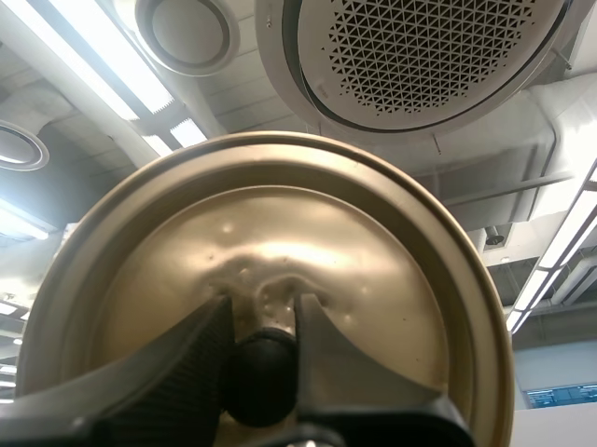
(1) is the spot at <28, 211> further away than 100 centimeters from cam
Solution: yes
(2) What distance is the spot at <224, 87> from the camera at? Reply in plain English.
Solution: The estimated depth of the spot at <224, 87> from the camera is 217 centimeters.
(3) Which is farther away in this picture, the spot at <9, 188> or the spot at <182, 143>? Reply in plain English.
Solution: Of the two, the spot at <9, 188> and the spot at <182, 143>, the farther is the spot at <9, 188>.
